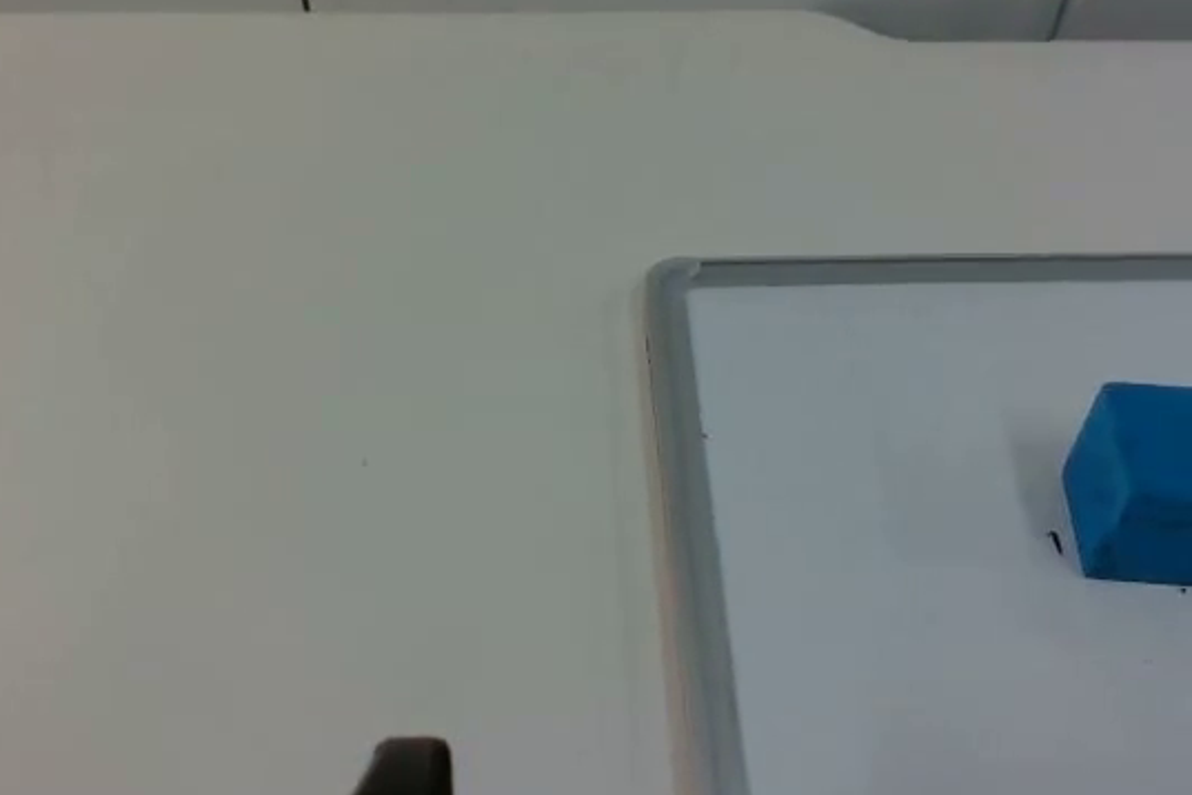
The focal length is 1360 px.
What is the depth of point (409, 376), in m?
0.546
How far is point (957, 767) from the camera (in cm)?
43.6
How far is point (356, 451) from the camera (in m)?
0.520
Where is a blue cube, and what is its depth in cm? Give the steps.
Position in the image: (1130, 480)
Opposite edges: (1126, 383), (1126, 580)
Apparent span = 580 - 383 = 197 px
True span ≈ 6.8 cm
Depth = focal length * true span / apparent span = 1360 * 6.8 / 197 = 46.9 cm
